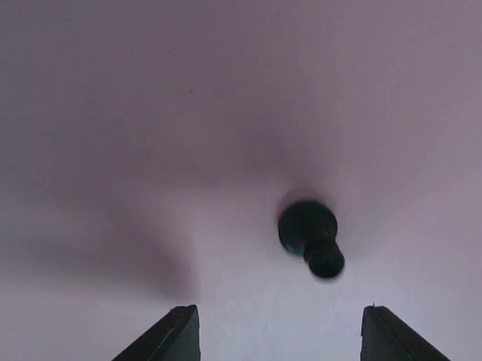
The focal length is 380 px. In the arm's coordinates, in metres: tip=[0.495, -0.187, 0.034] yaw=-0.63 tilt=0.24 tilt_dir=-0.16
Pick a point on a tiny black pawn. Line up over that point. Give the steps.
Tiny black pawn: at (307, 223)
Going straight down, the gripper lands at: (271, 297)
Error right in the image ≈ 0.007 m
Error up in the image ≈ 0.026 m
Image right, in the arm's axes = (cos(yaw), sin(yaw)) = (cos(-0.63), sin(-0.63)) = (0.808, -0.589)
Image up, in the arm's axes = (-sin(yaw), cos(yaw)) = (0.589, 0.808)
Move = error right × image right + error up × image up = 0.007 × (0.808, -0.589) + 0.026 × (0.589, 0.808) = (0.021, 0.017) m
New position = tip + move = (0.495, -0.187) + (0.021, 0.017) = (0.516, -0.170) m
Distance to move = √(0.021² + 0.017²) = 0.027 m
Lined up before the move (within 0.02 m)? 0.027 ≥ 0.02, so no
